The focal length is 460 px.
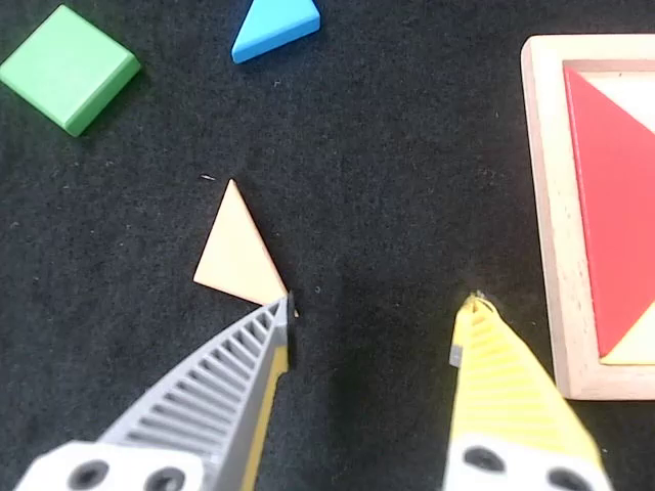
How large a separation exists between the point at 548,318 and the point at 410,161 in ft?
0.218

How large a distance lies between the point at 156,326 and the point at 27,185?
68mm

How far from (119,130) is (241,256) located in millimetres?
65

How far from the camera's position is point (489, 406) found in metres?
0.089

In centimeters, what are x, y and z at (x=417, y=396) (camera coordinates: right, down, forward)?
(3.1, 4.8, 14.3)

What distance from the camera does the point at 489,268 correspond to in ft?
0.493

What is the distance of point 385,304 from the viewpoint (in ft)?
0.488

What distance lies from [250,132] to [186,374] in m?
0.093

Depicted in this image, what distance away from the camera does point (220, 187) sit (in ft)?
0.519

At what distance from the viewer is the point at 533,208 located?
15.4 centimetres

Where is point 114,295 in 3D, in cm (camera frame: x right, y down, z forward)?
(-6.6, 1.8, 15.2)

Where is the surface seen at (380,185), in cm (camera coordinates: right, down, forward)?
(2.2, -1.8, 15.7)

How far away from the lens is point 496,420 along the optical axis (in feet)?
0.280

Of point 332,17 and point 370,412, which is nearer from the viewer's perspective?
point 370,412

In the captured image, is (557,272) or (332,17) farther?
(332,17)

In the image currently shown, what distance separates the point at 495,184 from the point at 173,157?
110 mm

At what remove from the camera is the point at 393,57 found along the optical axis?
16.7 cm

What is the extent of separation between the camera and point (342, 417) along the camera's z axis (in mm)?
142

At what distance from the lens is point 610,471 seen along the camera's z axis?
5.34 inches

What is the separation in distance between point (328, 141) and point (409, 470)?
0.107m
